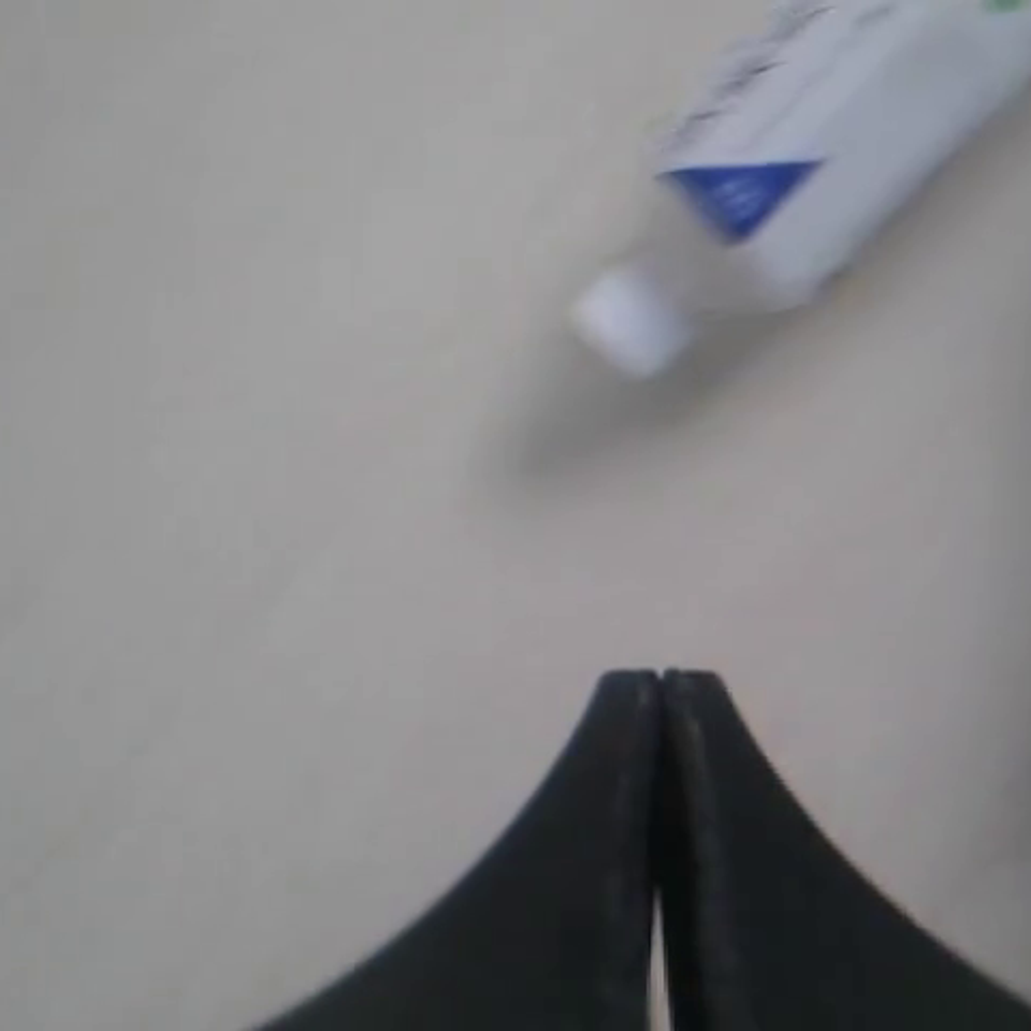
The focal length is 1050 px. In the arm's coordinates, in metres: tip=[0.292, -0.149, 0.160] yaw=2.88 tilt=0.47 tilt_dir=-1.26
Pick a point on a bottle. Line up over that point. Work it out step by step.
Bottle: pixel (828, 117)
Going straight down, the gripper lands at: (842, 603)
Offset right in the image ≈ 0.002 m
Offset up in the image ≈ 0.120 m
Image right, in the arm's axes = (cos(yaw), sin(yaw)) = (cos(2.88), sin(2.88)) = (-0.966, 0.259)
Image up, in the arm's axes = (-sin(yaw), cos(yaw)) = (-0.259, -0.966)
Move = offset right × image right + offset up × image up = 0.002 × (-0.966, 0.259) + 0.120 × (-0.259, -0.966) = (-0.033, -0.115) m
Goal = tip + move = (0.292, -0.149) + (-0.033, -0.115) = (0.259, -0.264) m
Distance to move = √((-0.033)² + (-0.115)²) = 0.120 m
Already lined up (within 0.02 m)? 0.120 ≥ 0.02, so no
